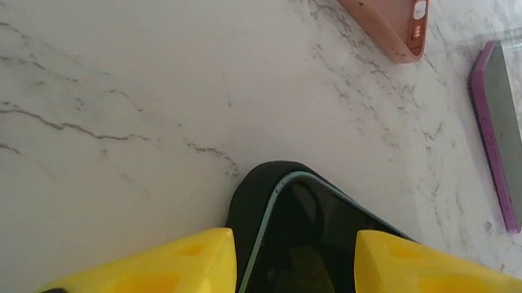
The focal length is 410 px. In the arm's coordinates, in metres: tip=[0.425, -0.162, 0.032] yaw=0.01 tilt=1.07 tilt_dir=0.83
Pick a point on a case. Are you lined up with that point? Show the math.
Case: pixel (246, 194)
Where the gripper would land, going straight down: (260, 247)
Gap right in the picture ≈ 0.000 m
Gap up in the picture ≈ 0.013 m
Picture right, in the arm's axes = (cos(yaw), sin(yaw)) = (cos(0.01), sin(0.01)) = (1.000, 0.010)
Picture up, in the arm's axes = (-sin(yaw), cos(yaw)) = (-0.010, 1.000)
Move = gap right × picture right + gap up × picture up = 0.000 × (1.000, 0.010) + 0.013 × (-0.010, 1.000) = (0.000, 0.013) m
Goal = tip + move = (0.425, -0.162) + (0.000, 0.013) = (0.425, -0.149) m
Distance to move = √(0.000² + 0.013²) = 0.013 m
Lined up (within 0.02 m)? 0.013 < 0.02, so yes
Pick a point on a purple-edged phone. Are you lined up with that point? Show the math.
Purple-edged phone: pixel (502, 131)
Where the gripper would land, going straight down: (260, 247)
Gap right in the picture ≈ 0.253 m
Gap up in the picture ≈ 0.061 m
Picture right, in the arm's axes = (cos(yaw), sin(yaw)) = (cos(0.01), sin(0.01)) = (1.000, 0.010)
Picture up, in the arm's axes = (-sin(yaw), cos(yaw)) = (-0.010, 1.000)
Move = gap right × picture right + gap up × picture up = 0.253 × (1.000, 0.010) + 0.061 × (-0.010, 1.000) = (0.252, 0.064) m
Goal = tip + move = (0.425, -0.162) + (0.252, 0.064) = (0.677, -0.098) m
Distance to move = √(0.252² + 0.064²) = 0.260 m
Lined up (within 0.02 m)? 0.260 ≥ 0.02, so no
